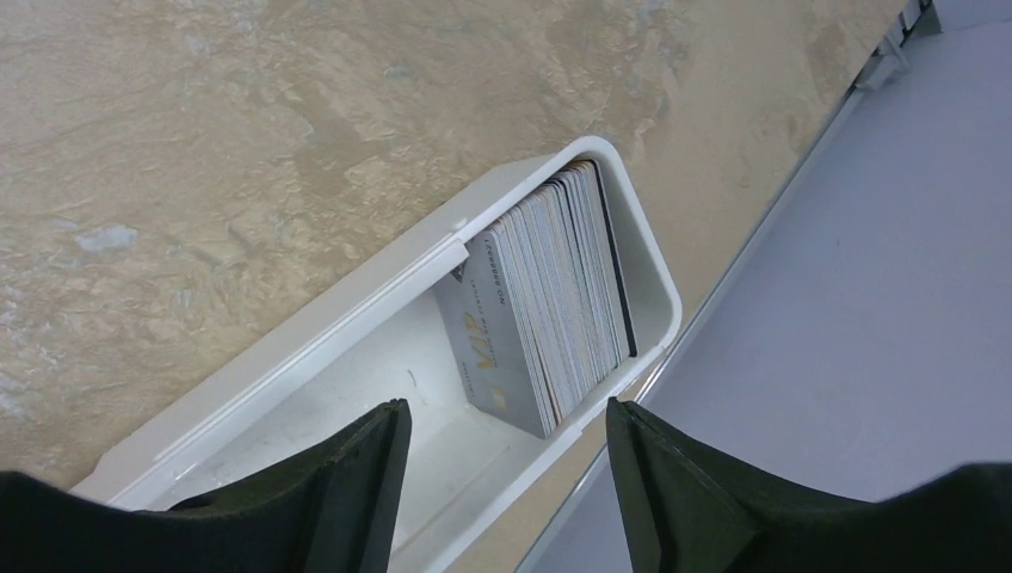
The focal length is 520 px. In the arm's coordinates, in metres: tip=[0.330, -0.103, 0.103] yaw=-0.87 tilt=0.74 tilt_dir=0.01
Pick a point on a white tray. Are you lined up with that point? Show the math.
White tray: at (346, 313)
Spot straight below the gripper: (398, 341)
Gap right in the picture ≈ -0.032 m
Gap up in the picture ≈ 0.026 m
Picture right, in the arm's axes = (cos(yaw), sin(yaw)) = (cos(-0.87), sin(-0.87)) = (0.645, -0.764)
Picture up, in the arm's axes = (-sin(yaw), cos(yaw)) = (0.764, 0.645)
Move = gap right × picture right + gap up × picture up = -0.032 × (0.645, -0.764) + 0.026 × (0.764, 0.645) = (-0.001, 0.041) m
New position = tip + move = (0.330, -0.103) + (-0.001, 0.041) = (0.329, -0.062) m
Distance to move = √((-0.001)² + 0.041²) = 0.041 m
Lined up (within 0.02 m)? 0.041 ≥ 0.02, so no
